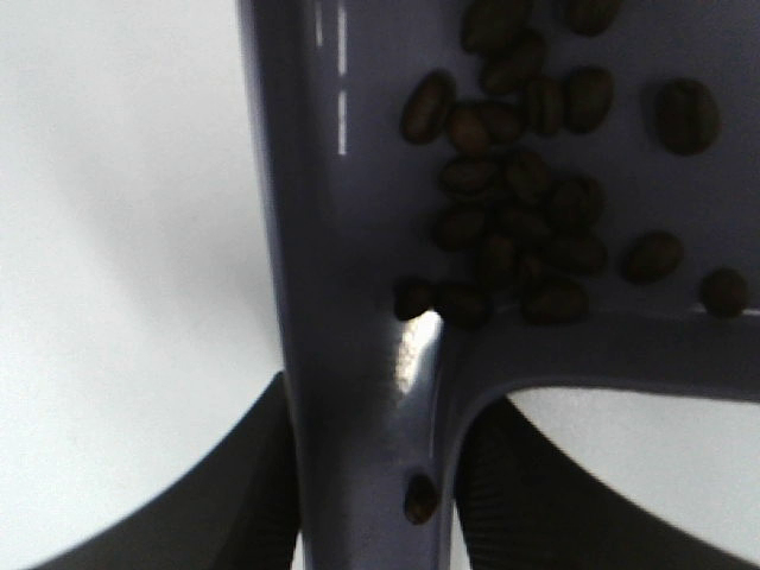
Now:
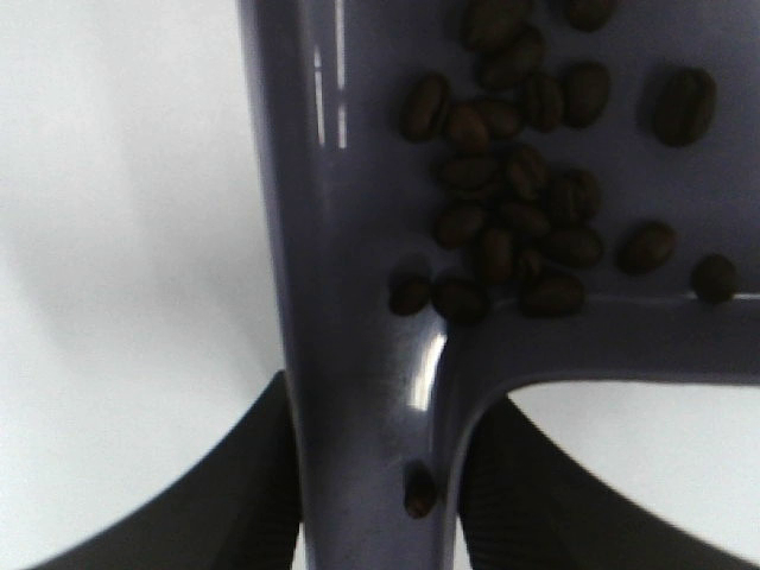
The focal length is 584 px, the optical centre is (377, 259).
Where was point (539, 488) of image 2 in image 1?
on the gripper
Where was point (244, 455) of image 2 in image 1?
on the gripper
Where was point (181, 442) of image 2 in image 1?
hidden
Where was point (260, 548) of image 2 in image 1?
on the gripper
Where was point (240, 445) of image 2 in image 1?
on the gripper
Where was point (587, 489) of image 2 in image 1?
on the gripper
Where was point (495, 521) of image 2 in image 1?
on the gripper
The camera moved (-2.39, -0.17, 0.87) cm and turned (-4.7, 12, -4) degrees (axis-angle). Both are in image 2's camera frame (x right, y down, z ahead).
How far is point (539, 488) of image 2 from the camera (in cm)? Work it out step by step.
Match in image 1: it moves with the camera, so can't triangulate
Depth ≈ 7.7 cm
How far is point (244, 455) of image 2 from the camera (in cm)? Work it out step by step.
Match in image 1: it moves with the camera, so can't triangulate
Depth ≈ 8.5 cm
